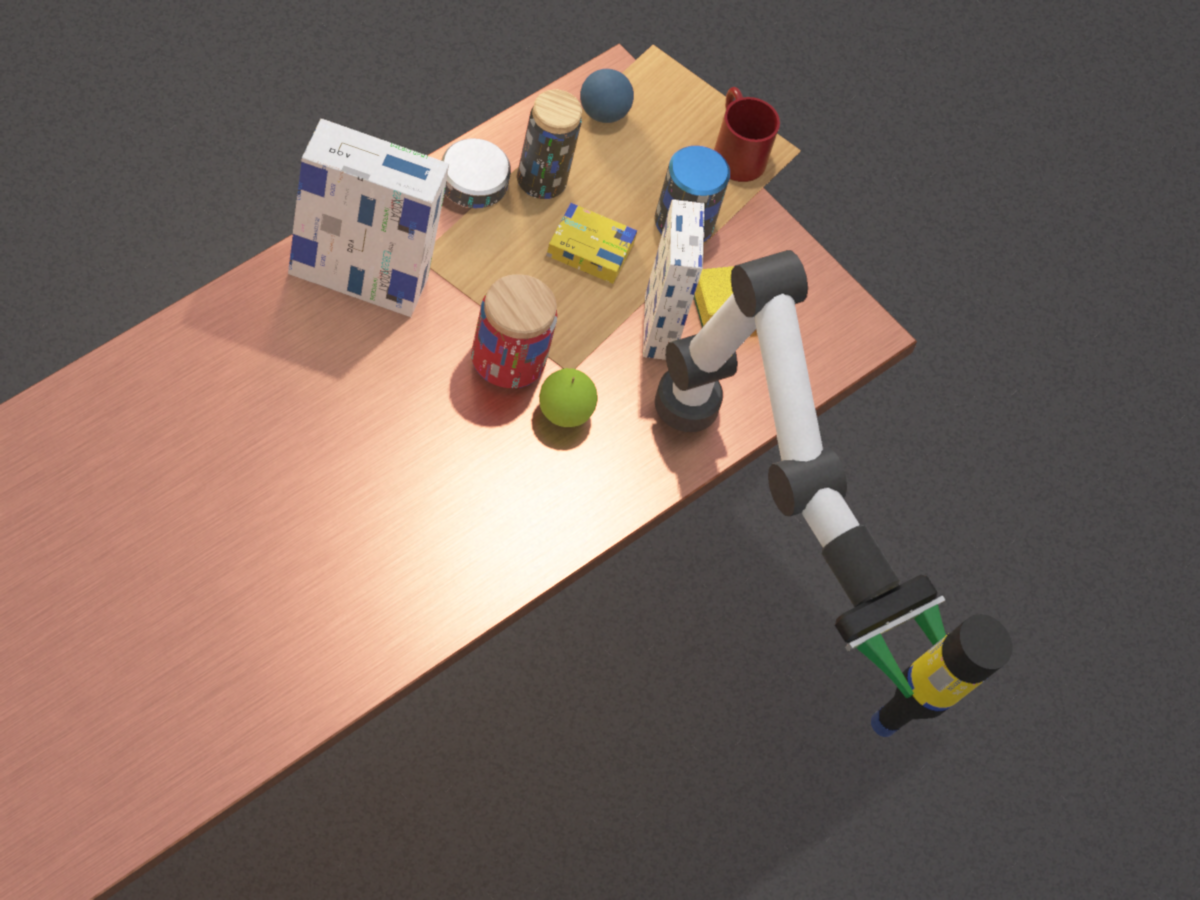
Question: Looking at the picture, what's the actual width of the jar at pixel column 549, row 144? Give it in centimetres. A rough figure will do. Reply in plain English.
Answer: Around 6 centimeters, I'd say.

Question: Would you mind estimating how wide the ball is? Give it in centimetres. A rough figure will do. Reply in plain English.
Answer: It's about 6 centimeters across.

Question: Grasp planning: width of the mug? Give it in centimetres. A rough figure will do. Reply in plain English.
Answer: Approximately 7 centimeters.

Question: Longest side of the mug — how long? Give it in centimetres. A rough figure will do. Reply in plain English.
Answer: Roughly 10 centimeters at its longest.

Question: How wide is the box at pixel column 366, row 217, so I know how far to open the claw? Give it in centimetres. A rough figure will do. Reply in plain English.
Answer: Approximately 16 centimeters.

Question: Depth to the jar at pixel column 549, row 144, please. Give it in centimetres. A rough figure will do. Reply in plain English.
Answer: 376 centimeters.

